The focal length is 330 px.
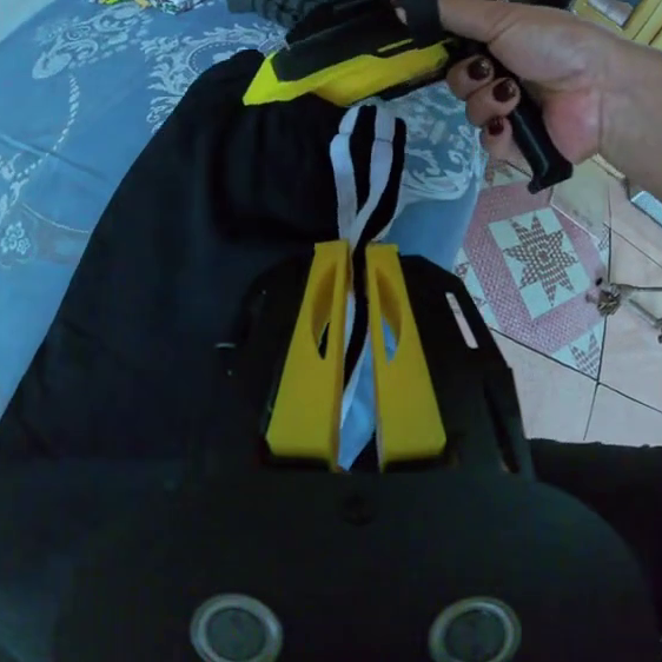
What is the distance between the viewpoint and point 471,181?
336mm

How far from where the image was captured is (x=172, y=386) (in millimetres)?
232

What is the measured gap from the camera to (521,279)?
3.092 feet

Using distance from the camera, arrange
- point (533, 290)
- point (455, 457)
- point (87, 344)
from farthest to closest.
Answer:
1. point (533, 290)
2. point (87, 344)
3. point (455, 457)

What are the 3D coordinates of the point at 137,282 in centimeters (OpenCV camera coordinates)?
(-15.9, -3.3, 24.4)

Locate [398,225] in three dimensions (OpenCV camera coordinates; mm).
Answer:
(64, -98, 295)

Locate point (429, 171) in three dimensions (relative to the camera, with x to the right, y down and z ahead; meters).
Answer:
(0.105, -0.168, 0.314)

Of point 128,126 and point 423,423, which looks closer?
point 423,423

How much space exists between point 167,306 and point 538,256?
1129 millimetres

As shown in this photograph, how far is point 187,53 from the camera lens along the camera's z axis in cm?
33.1

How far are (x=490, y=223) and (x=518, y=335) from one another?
15.06 inches

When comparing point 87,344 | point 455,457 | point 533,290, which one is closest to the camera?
point 455,457

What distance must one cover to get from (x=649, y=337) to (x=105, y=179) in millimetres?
1699

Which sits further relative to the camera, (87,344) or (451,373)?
(87,344)

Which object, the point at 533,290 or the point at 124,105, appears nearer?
the point at 124,105

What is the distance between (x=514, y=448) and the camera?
65 millimetres

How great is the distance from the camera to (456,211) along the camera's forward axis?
32.6cm

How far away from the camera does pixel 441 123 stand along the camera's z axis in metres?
0.330

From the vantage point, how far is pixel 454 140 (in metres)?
0.329

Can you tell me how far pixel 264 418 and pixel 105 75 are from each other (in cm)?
52.7

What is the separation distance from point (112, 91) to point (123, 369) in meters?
0.365

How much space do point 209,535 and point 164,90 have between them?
46.9 centimetres

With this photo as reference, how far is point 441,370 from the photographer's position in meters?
0.079
